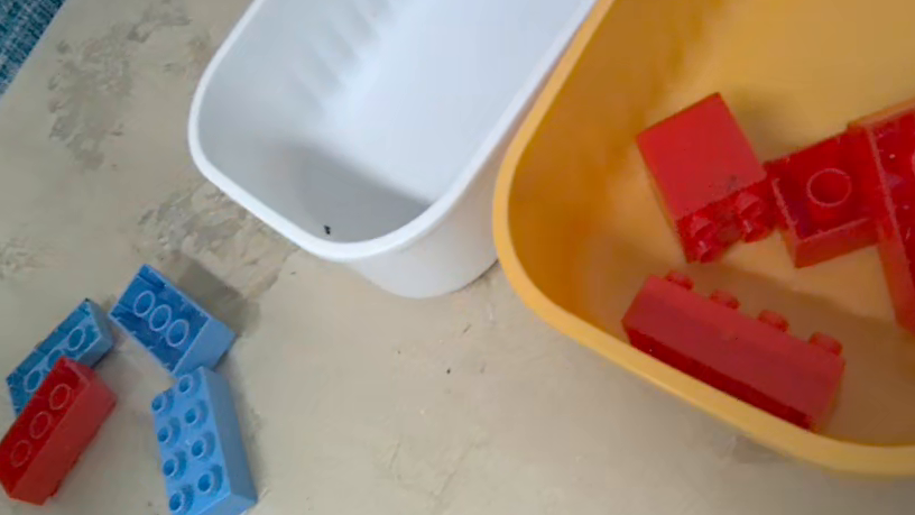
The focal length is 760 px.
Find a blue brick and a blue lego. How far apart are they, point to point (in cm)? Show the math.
Blue brick: at (197, 422), depth ~ 33.4 cm
Blue lego: at (79, 342), depth ~ 41.2 cm
Difference in the image plane ~ 9.3 cm
Depth difference = 41.2 - 33.4 = 7.8 cm
Total distance = sqrt(difference in the image plane**2 + depth difference**2) = sqrt(9.3**2 + 7.8**2) = 12.1 cm
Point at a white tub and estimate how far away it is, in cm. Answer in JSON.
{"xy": [393, 47], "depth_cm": 39.8}
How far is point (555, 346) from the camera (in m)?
0.298
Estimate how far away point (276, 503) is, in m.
0.327
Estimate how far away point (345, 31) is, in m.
0.389
